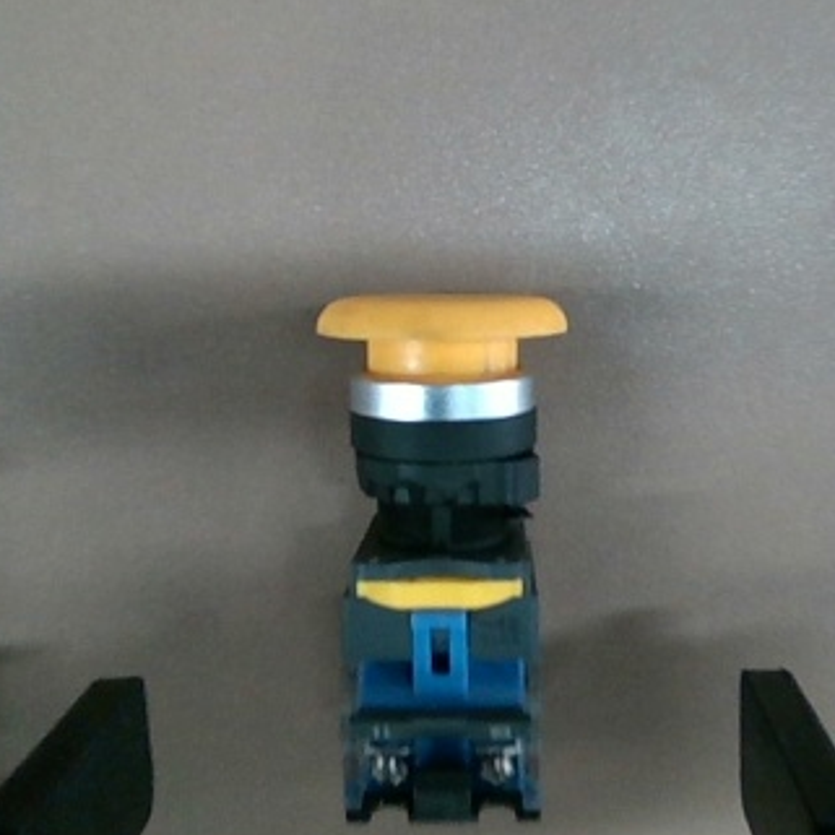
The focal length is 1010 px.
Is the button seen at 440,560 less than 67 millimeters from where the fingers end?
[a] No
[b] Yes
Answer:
b
